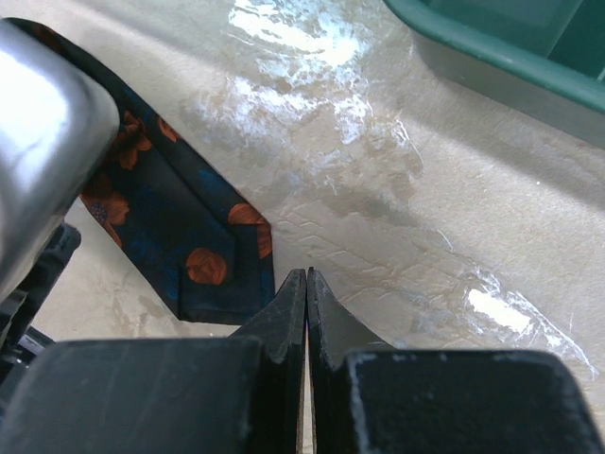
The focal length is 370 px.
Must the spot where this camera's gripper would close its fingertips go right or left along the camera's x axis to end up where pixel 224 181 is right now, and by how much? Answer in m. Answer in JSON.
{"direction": "left", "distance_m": 0.043}

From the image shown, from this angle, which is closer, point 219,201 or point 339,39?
point 339,39

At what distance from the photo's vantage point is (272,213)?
0.624 ft

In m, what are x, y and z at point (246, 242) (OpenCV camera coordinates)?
(-0.033, 0.005, 0.193)

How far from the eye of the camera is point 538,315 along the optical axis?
164 millimetres

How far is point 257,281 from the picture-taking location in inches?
7.70

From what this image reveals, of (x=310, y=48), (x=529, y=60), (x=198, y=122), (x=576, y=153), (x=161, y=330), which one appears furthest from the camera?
(x=161, y=330)

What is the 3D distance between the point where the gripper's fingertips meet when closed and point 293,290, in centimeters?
3.3

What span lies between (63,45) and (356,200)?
18.2 cm

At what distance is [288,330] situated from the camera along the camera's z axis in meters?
0.085

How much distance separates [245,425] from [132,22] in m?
0.221

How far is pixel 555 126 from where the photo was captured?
142 mm

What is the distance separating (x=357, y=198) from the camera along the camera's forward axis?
17.6cm

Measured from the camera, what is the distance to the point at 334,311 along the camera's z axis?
98 mm

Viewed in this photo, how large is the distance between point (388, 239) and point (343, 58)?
85mm

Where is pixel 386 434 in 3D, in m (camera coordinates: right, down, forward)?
(0.006, 0.016, 0.029)

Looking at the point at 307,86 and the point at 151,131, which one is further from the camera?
the point at 151,131

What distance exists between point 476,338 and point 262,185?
127 mm

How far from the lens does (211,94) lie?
187 millimetres

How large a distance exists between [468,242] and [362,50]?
3.83 inches

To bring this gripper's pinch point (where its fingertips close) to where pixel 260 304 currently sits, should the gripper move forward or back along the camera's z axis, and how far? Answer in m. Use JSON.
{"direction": "forward", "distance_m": 0.048}

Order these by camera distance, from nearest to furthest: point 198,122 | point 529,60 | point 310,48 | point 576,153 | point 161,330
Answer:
point 529,60, point 576,153, point 310,48, point 198,122, point 161,330

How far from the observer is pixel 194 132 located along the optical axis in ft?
0.636

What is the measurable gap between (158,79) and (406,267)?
159 millimetres

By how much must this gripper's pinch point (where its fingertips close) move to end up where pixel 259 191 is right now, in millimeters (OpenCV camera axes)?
(-24, -39, 41)

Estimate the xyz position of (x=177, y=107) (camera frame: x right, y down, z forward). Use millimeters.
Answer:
(-70, -66, 194)

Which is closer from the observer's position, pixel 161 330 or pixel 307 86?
pixel 307 86
